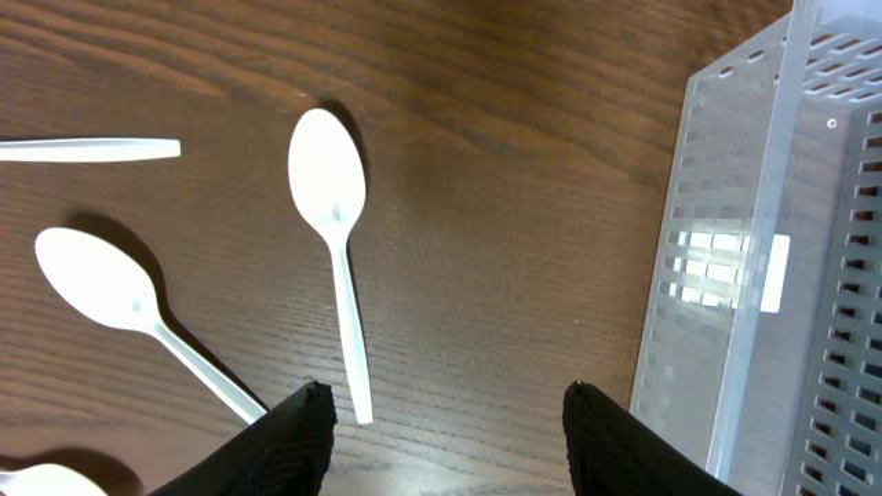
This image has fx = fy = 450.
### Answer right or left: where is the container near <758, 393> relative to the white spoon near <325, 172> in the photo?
right

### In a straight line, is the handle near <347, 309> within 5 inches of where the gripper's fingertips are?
no

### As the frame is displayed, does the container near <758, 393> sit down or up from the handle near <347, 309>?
down

